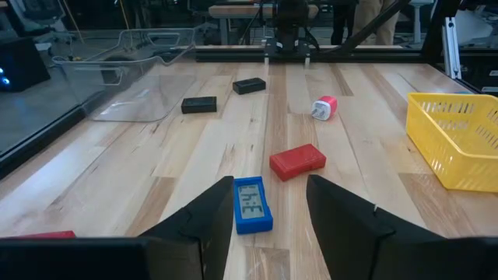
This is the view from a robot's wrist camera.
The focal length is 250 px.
**Question:** From the jaws, how far left or right is the red block at (303, 159), in cm?
**Answer:** right 5.4 centimeters

**Question:** how far ahead along the gripper direction is the red block at (303, 159)
Give it in cm.
**Answer:** ~18.6 centimeters

